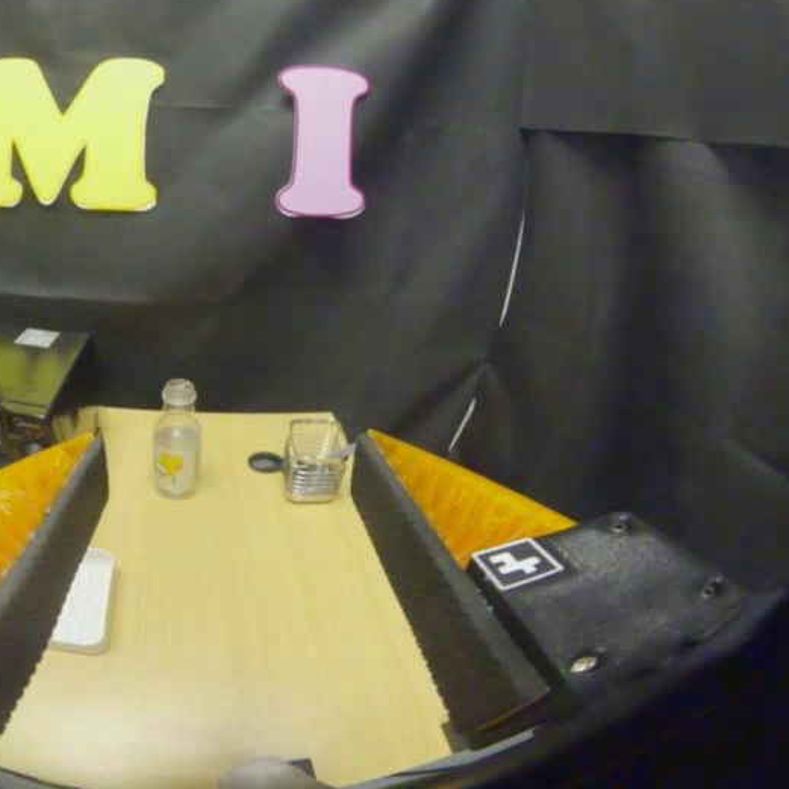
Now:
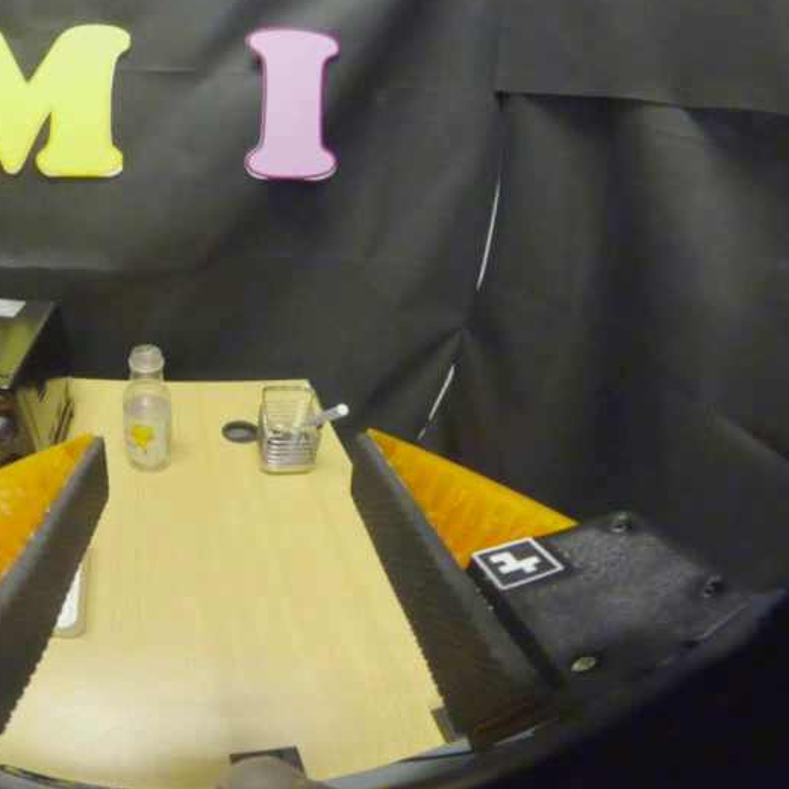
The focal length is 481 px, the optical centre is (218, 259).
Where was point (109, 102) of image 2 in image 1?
[144, 137]
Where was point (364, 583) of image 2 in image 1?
[382, 609]
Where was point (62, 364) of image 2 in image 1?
[94, 393]
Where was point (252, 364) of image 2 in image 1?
[278, 396]
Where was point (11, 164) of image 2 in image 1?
[45, 195]
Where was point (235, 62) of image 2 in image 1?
[267, 100]
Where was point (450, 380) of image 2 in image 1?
[471, 412]
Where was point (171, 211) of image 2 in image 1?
[203, 245]
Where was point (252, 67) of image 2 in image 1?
[283, 104]
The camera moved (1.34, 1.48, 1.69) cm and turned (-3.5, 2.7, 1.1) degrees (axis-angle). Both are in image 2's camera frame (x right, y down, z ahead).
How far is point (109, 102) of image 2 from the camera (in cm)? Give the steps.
Match in image 1: (144, 137)
Lens distortion: too large to triangulate
Depth ≈ 75.3 cm
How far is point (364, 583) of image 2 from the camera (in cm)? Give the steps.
Match in image 1: (382, 609)
Lens distortion: too large to triangulate
Depth ≈ 37.2 cm
